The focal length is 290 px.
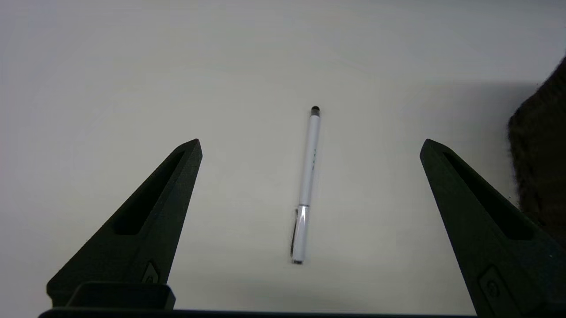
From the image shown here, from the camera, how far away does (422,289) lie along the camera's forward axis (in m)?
0.242

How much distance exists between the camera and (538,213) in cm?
22.9

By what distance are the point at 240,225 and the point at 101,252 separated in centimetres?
19.4

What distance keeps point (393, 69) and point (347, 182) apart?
0.458ft

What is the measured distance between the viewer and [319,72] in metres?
0.312

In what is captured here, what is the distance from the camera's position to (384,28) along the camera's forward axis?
1.074 ft

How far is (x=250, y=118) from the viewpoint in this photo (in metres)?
0.298

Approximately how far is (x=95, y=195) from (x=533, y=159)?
395mm

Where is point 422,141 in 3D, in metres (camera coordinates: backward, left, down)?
(-0.283, -0.138, -0.020)

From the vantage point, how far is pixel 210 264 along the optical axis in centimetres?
25.1

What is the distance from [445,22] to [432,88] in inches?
3.63

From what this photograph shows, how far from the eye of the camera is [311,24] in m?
0.332

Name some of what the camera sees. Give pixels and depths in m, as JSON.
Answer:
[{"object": "table", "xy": [111, 66], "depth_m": 0.322}, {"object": "pen", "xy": [306, 185], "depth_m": 0.273}]

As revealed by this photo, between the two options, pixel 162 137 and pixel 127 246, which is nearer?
pixel 127 246

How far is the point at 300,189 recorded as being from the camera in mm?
272

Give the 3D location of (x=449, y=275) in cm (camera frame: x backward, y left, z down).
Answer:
(-24.4, -14.3, 9.9)

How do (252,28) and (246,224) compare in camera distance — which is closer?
(246,224)

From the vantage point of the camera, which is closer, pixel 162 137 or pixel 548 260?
pixel 548 260
